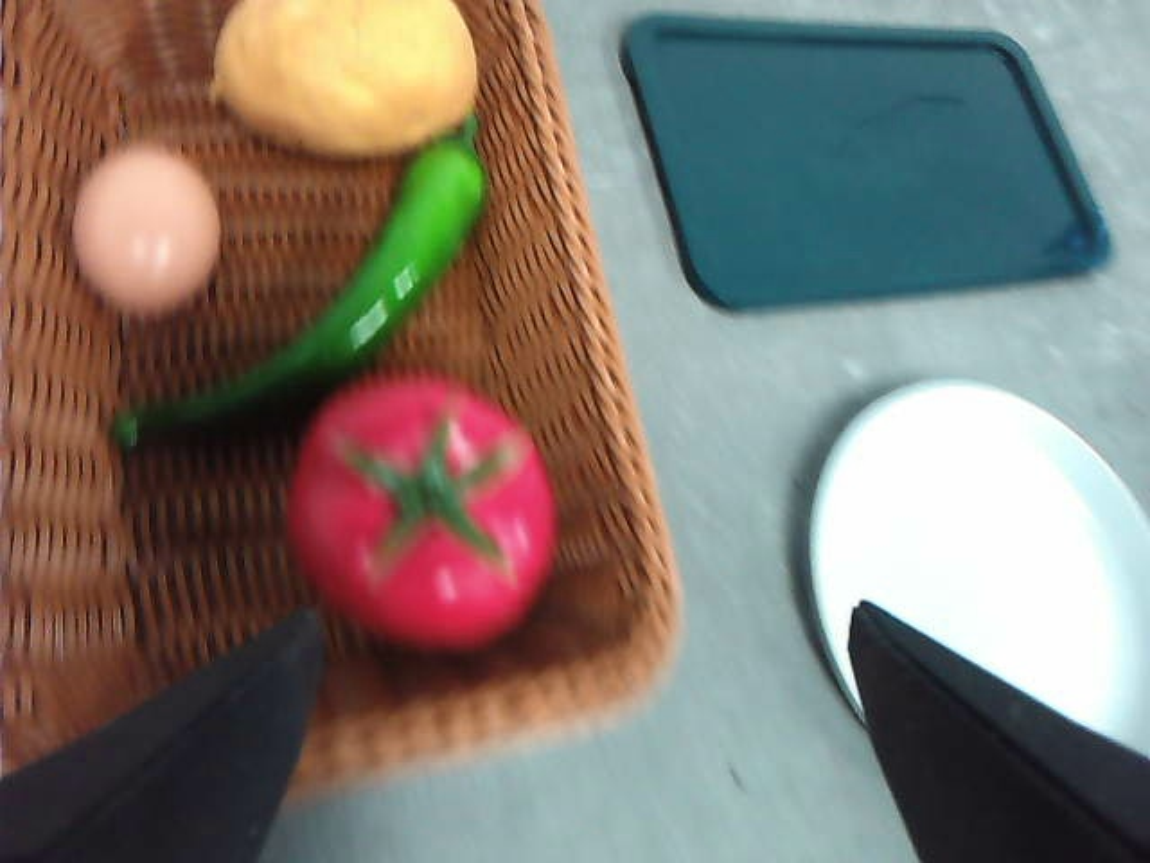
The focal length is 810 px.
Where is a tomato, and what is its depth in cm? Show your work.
Position in the image: (421, 502)
Endpoints: (293, 476), (552, 547)
Apparent size = √((552 - 293)² + (547 - 476)²) = 269 px
Real size ≈ 7.7 cm
Depth = focal length · real size / apparent size = 810 · 7.7 / 269 = 23.2 cm
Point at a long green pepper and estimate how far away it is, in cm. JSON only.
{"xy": [441, 198], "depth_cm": 30.5}
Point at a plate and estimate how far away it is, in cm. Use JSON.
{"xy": [967, 516], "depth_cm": 37.9}
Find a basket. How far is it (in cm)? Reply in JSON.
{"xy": [146, 561], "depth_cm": 26.6}
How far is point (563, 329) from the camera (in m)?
0.29
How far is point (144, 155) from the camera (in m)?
0.27
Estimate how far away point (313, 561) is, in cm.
23.1
